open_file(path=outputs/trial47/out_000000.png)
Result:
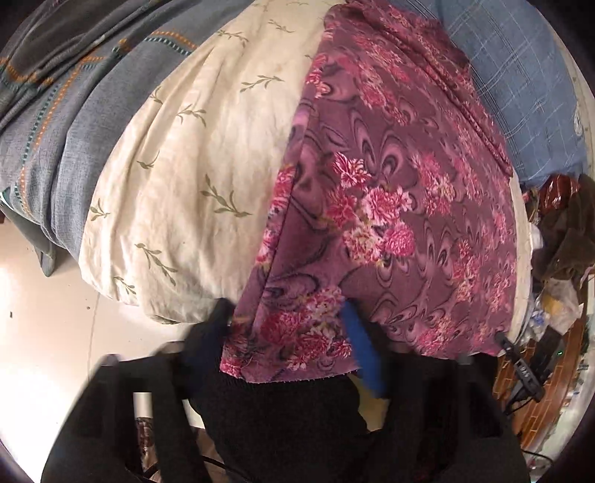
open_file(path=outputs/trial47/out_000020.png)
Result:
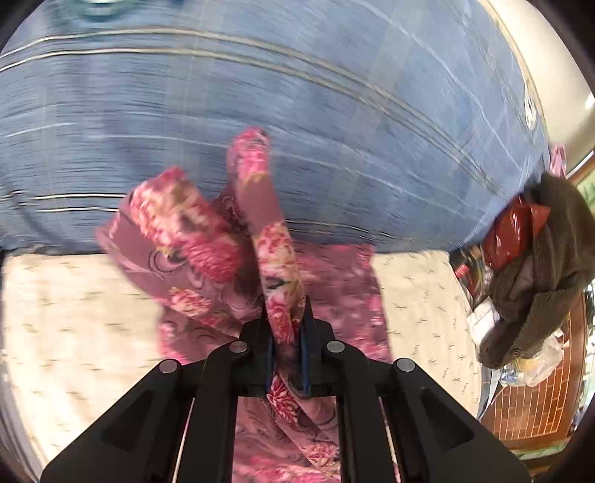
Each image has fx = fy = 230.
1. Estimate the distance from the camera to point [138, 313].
~21.1 centimetres.
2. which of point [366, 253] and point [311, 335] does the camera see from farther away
Point [366, 253].
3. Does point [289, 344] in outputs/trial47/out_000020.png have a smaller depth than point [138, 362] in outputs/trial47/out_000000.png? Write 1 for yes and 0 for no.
0
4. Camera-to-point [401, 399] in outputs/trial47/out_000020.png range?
~5.6 centimetres.
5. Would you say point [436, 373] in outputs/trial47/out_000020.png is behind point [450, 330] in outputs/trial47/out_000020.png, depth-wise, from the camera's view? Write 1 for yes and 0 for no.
0
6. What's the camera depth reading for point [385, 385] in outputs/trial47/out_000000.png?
~6.5 centimetres.
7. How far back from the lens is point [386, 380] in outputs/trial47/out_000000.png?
~6.6 centimetres.
